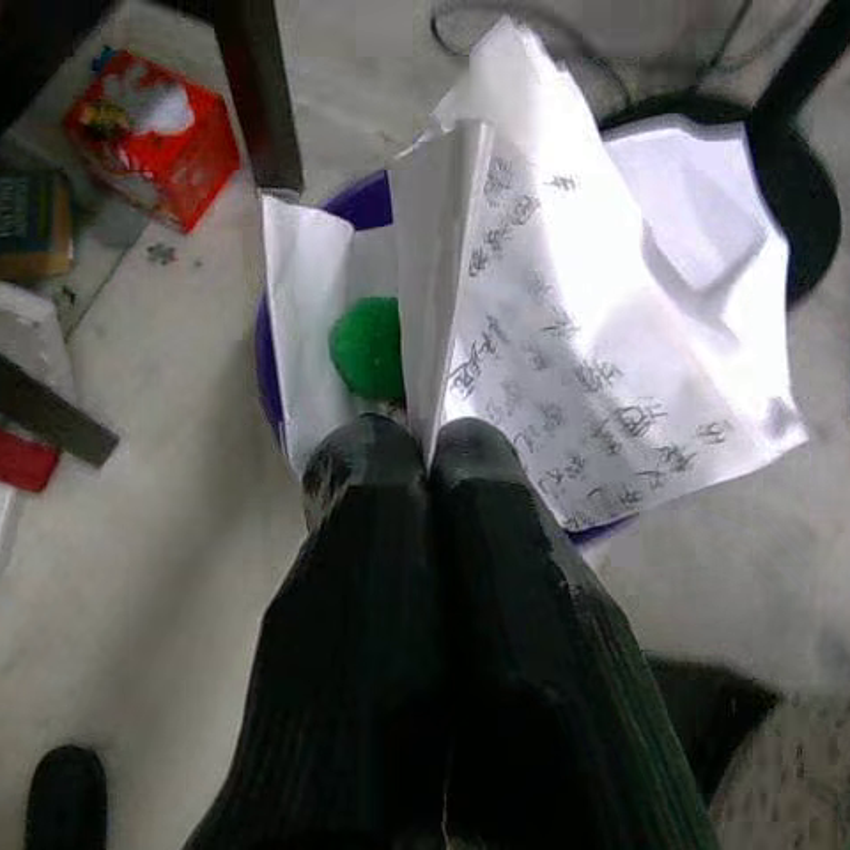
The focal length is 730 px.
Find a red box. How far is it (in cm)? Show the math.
Position in the image: (153, 133)
Edge pixels: (118, 192), (192, 82)
Span in the image = sqrt((192 - 118)^2 + (192 - 82)^2) = 133 px
Real span: about 14.5 cm
Distance from the camera = focal length * real span / span in the image = 730 * 14.5 / 133 = 79.6 cm
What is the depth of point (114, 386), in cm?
78.9
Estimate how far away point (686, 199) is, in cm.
13.0
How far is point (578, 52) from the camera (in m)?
0.882
